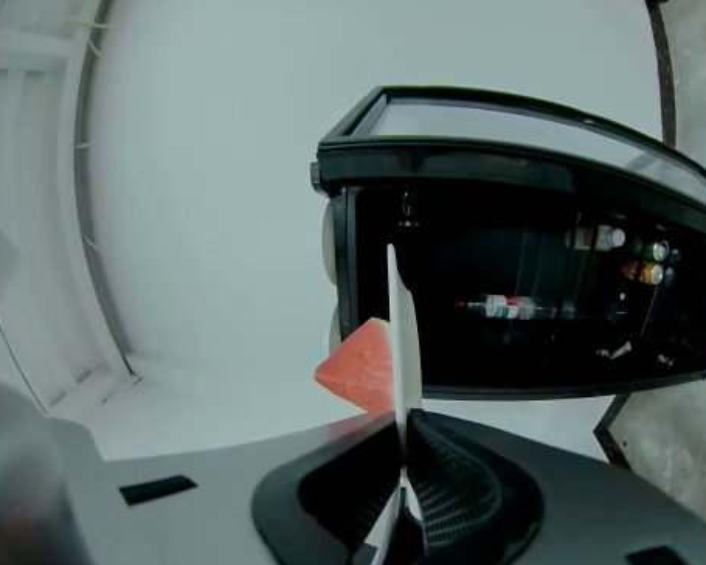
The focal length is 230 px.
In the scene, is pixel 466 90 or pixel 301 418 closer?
pixel 466 90

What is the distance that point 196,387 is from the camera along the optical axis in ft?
3.70

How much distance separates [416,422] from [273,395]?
1060mm

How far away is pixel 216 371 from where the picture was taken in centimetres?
105.2

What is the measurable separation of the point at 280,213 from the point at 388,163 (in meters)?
0.54

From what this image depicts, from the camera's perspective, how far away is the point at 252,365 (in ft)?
3.14

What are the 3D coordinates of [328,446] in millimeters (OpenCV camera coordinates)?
(-11, 55, 71)

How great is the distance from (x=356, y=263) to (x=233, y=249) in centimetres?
63.3

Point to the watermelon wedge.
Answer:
(362, 365)

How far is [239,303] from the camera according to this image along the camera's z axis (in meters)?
0.87

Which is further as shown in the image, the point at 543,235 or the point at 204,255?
the point at 204,255

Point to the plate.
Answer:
(399, 340)

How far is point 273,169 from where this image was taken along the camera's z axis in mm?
673

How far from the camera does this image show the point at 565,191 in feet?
0.64

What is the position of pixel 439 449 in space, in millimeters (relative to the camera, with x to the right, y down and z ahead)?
(30, 63, 71)

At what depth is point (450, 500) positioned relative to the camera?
61mm

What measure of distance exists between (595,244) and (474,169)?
0.31 metres

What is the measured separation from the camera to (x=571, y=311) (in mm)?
472

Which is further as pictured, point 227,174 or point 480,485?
point 227,174
